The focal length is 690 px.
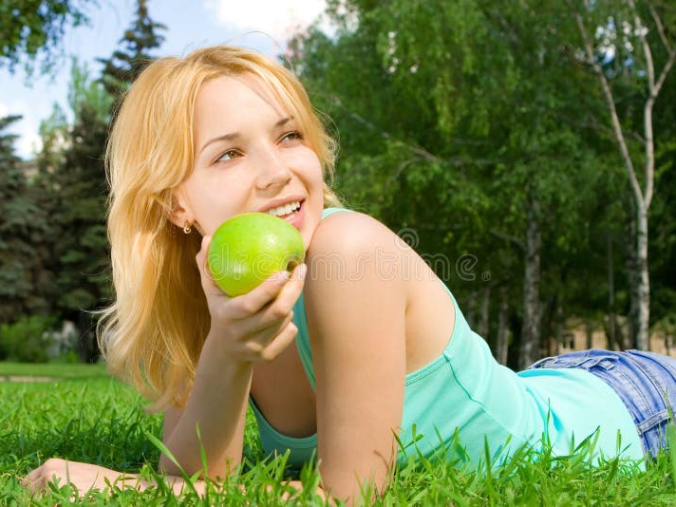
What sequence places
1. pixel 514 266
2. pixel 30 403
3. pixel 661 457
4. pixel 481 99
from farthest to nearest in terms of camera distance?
pixel 514 266
pixel 481 99
pixel 30 403
pixel 661 457

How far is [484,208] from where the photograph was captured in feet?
55.6

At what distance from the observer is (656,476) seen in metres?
2.32

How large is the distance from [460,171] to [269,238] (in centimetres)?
1648

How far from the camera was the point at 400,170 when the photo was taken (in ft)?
53.5

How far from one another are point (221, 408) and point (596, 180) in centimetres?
1501

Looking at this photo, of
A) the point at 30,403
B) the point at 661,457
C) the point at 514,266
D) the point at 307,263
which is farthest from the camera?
the point at 514,266

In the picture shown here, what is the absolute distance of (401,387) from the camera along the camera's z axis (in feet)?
6.41

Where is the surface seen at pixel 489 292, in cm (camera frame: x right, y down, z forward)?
(578, 150, 2642)

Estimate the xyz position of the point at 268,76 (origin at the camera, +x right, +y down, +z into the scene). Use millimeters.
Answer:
(-244, -619, 2427)

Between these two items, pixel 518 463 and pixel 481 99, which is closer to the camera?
pixel 518 463

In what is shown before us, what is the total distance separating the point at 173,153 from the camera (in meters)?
2.30

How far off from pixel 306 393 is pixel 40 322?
137ft

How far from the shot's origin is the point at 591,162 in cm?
1520

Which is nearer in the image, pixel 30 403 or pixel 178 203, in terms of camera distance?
pixel 178 203

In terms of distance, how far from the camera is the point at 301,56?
2085 cm

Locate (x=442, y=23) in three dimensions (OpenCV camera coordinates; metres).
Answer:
(2.33, -5.11, 15.38)

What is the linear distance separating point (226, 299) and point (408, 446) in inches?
32.0

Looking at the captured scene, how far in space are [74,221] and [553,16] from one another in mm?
27558

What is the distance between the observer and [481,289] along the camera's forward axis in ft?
81.7

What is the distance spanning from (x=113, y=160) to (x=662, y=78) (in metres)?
14.8

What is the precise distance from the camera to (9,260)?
35734mm

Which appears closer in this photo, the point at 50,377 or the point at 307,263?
the point at 307,263
